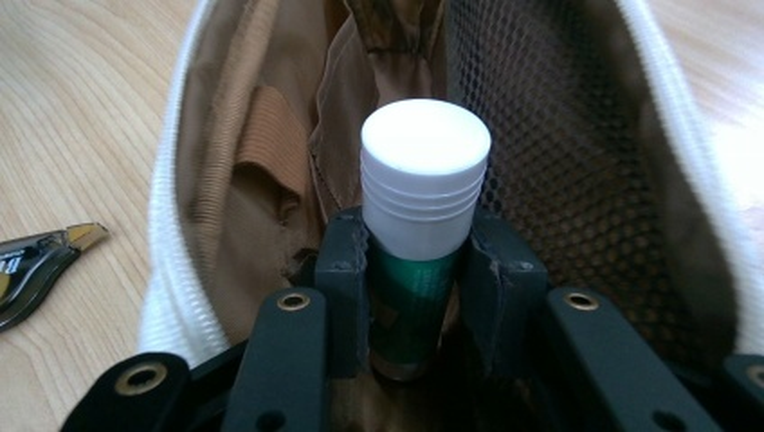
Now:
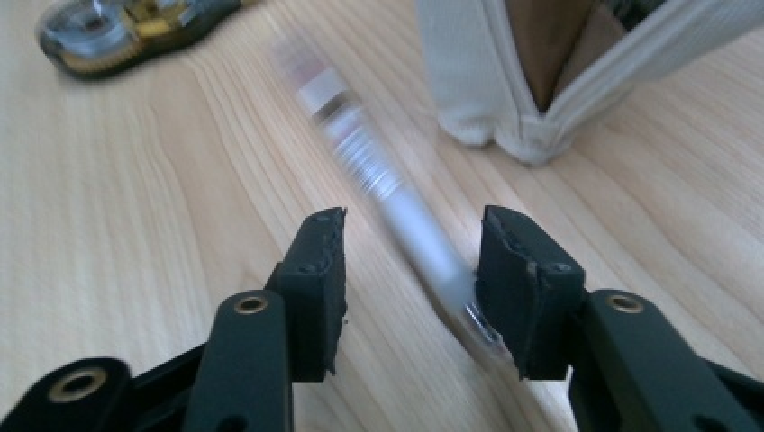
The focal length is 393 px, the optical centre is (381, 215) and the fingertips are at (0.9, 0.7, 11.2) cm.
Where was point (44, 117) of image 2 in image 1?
out of view
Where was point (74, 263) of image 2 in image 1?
out of view
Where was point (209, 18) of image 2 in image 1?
[45, 281]
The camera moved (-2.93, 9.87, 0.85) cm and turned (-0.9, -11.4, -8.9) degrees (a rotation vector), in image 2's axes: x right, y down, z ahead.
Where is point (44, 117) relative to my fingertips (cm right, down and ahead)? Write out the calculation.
Match in image 1: out of view, so can't triangulate
Depth ≈ 17.0 cm
Right of the camera = (x - centre x) · depth / focal length = (44 - 381) · 17.0 / 393 = -14.6 cm
Down from the camera = (y - centre y) · depth / focal length = (117 - 215) · 17.0 / 393 = -4.2 cm
Offset = (right, down, depth) - fingertips = (-14.6, -4.2, 17.0) - (0.9, 0.7, 11.2) = (-15.5, -4.9, 5.8) cm
Between the fingers? no
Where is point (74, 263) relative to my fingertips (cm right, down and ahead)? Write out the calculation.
Match in image 1: out of view, so can't triangulate
Depth ≈ 13.0 cm
Right of the camera = (x - centre x) · depth / focal length = (74 - 381) · 13.0 / 393 = -10.2 cm
Down from the camera = (y - centre y) · depth / focal length = (263 - 215) · 13.0 / 393 = 1.6 cm
Offset = (right, down, depth) - fingertips = (-10.2, 1.6, 13.0) - (0.9, 0.7, 11.2) = (-11.1, 0.9, 1.8) cm
Between the fingers? no
